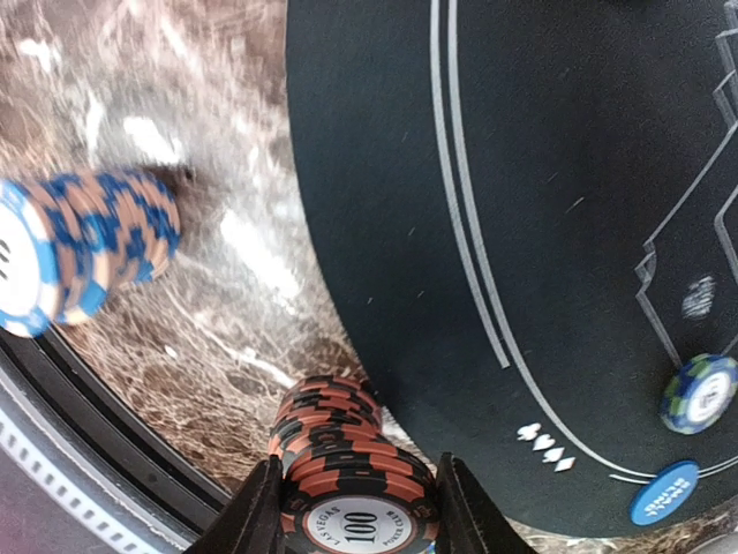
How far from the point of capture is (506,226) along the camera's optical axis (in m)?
0.119

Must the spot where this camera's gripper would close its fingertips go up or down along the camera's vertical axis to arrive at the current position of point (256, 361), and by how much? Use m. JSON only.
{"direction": "up", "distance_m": 0.022}

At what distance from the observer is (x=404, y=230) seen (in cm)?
12.0

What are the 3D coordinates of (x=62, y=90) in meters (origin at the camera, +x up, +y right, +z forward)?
(0.071, -0.112, 0.109)

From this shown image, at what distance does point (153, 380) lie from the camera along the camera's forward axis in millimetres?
142

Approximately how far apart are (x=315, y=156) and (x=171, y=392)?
108 mm

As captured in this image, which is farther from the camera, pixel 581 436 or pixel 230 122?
pixel 581 436

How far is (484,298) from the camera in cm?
12.6

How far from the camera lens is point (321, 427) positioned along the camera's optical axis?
0.110 metres

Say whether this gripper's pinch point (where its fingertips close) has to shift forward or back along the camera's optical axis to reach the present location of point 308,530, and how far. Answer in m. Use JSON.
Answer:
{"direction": "back", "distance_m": 0.018}

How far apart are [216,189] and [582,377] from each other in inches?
5.93

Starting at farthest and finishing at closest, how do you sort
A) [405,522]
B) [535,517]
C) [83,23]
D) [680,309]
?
[535,517], [680,309], [83,23], [405,522]

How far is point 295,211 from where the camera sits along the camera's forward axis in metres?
0.122

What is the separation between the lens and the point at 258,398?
14.2 centimetres

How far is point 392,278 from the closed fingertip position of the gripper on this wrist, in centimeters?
6.1

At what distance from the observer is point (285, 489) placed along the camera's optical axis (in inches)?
3.21

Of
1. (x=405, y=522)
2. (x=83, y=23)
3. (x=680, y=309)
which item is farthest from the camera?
(x=680, y=309)

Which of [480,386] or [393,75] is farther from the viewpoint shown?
[480,386]

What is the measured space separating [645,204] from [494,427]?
102 millimetres

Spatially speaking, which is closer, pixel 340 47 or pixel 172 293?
pixel 340 47

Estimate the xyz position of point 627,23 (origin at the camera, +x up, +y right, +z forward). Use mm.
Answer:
(88, 94, 96)

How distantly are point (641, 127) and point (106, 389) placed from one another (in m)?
0.236

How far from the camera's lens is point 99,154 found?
0.381 ft

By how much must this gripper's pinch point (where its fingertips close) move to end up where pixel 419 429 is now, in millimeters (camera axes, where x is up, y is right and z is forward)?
(-6, 23, 48)

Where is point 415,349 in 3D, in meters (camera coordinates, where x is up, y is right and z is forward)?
(-0.024, 0.019, 0.132)

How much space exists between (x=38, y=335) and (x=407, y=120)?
0.588ft

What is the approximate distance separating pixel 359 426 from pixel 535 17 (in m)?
0.140
